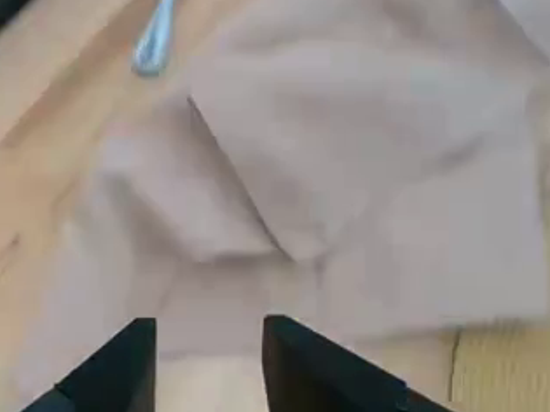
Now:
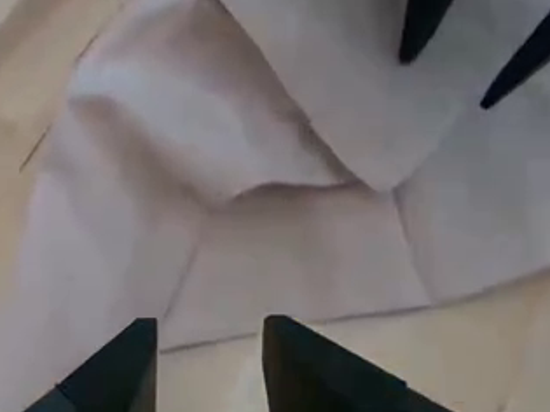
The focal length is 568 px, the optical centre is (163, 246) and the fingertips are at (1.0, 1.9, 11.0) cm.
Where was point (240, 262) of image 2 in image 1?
[199, 305]
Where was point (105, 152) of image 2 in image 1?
[115, 213]
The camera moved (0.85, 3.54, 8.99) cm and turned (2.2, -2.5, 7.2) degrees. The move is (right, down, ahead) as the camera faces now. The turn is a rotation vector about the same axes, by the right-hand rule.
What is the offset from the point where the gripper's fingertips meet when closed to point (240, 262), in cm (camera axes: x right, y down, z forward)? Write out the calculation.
Same point in image 1: (199, 305)
Lens distortion: small
Corrected for the turn = (199, 305) rotated by (-2.2, 2.5, -7.2) degrees = (233, 321)
Shift in y = 321 - 262 = 59 px
Pixels from centre = 321 - 246 = 75 px
Depth = (focal length * move down - pixels from centre * move ahead) / shift = (568 * 3.54 - 75 * 8.99) / 59 = (2010.72 - 674.25) / 59 = 1336.47 / 59 = 22.7 cm
Right of the camera = (x - centre x) * depth / focal length = (240 - 163) * 22.7 / 568 = 3.1 cm
Down from the camera = (y - centre y) * depth / focal length = (262 - 246) * 22.7 / 568 = 0.6 cm
From the fingertips = (right, down, depth) - fingertips = (3.1, 0.6, 22.7) - (1.0, 1.9, 11.0) = (2.1, -1.3, 11.7) cm
Would closing now pinch that exact spot? no
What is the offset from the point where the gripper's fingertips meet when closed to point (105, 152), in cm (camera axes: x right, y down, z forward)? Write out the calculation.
Same point in image 1: (115, 213)
Lens distortion: small
Corrected for the turn = (115, 213) rotated by (-2.2, 2.5, -7.2) degrees = (137, 240)
Shift in y = 240 - 152 = 88 px
Pixels from centre = 240 - 246 = -6 px
Depth = (focal length * move down - pixels from centre * move ahead) / shift = (568 * 3.54 - (-6) * 8.99) / 88 = (2010.72 - (-53.94)) / 88 = 2064.66 / 88 = 23.5 cm
Right of the camera = (x - centre x) * depth / focal length = (105 - 163) * 23.5 / 568 = -2.4 cm
Down from the camera = (y - centre y) * depth / focal length = (152 - 246) * 23.5 / 568 = -3.9 cm
From the fingertips = (right, down, depth) - fingertips = (-2.4, -3.9, 23.5) - (1.0, 1.9, 11.0) = (-3.4, -5.8, 12.5) cm
Would closing now pinch that exact spot? no
